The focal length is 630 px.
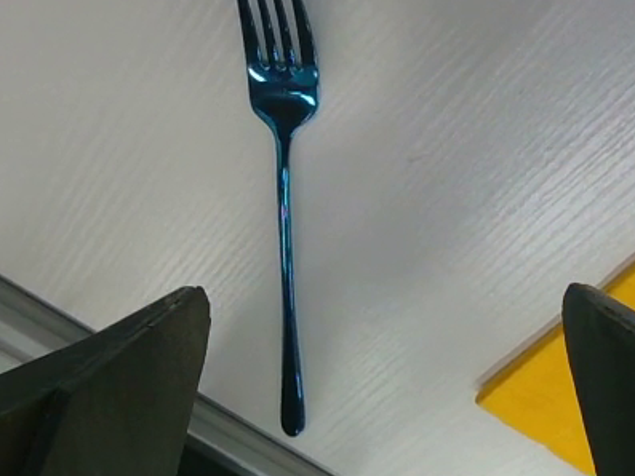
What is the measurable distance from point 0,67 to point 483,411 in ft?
0.76

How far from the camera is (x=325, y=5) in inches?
7.48

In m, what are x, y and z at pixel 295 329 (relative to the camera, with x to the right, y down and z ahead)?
(-0.009, 0.038, 0.265)

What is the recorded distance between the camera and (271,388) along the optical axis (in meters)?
0.29

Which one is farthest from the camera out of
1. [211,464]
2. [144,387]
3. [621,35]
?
[211,464]

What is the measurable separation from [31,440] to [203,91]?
0.500 feet

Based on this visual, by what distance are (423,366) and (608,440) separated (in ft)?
0.49

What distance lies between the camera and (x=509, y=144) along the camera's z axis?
0.662ft

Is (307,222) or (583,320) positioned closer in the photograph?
(583,320)

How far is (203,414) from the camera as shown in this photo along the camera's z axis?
12.12 inches

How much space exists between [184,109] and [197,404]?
0.496 feet

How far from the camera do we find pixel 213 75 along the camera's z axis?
8.29 inches

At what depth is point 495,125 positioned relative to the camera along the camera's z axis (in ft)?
0.65

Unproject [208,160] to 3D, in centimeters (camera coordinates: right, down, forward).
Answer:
(-3.9, -2.8, 22.9)

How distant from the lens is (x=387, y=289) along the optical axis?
24.5 centimetres

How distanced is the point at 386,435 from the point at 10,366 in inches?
7.09

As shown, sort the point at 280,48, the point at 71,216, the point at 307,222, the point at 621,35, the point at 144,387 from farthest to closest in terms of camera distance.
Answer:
the point at 71,216, the point at 307,222, the point at 280,48, the point at 621,35, the point at 144,387

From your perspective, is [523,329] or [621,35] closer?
[621,35]

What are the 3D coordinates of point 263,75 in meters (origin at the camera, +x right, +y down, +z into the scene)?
(-0.017, -0.053, 0.203)

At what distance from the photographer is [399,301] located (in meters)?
0.25

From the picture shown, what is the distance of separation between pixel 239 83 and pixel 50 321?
15.3 cm

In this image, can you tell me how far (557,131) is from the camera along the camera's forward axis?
196mm

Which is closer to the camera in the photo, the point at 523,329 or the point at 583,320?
the point at 583,320
